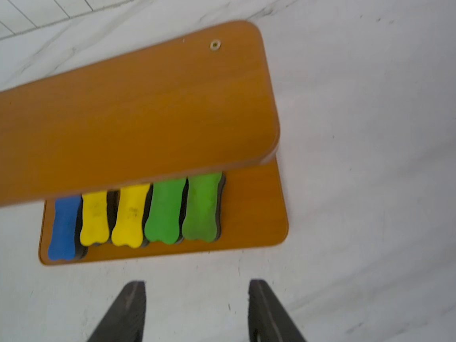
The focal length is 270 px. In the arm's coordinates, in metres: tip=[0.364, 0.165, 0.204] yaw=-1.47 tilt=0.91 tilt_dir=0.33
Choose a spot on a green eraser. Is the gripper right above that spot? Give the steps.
Green eraser: pixel (202, 227)
Where the gripper would land: (252, 279)
Error right in the picture ≈ -0.042 m
Error up in the picture ≈ 0.043 m
Picture right, in the arm's axes = (cos(yaw), sin(yaw)) = (cos(-1.47), sin(-1.47)) = (0.101, -0.995)
Picture up, in the arm's axes = (-sin(yaw), cos(yaw)) = (0.995, 0.101)
Move = error right · picture right + error up · picture up = -0.042 · (0.101, -0.995) + 0.043 · (0.995, 0.101) = (0.039, 0.046) m
Goal = tip + move = (0.364, 0.165) + (0.039, 0.046) = (0.403, 0.211) m
Length of the move = √(0.039² + 0.046²) = 0.060 m
Lined up (within 0.02 m)? 0.060 ≥ 0.02, so no
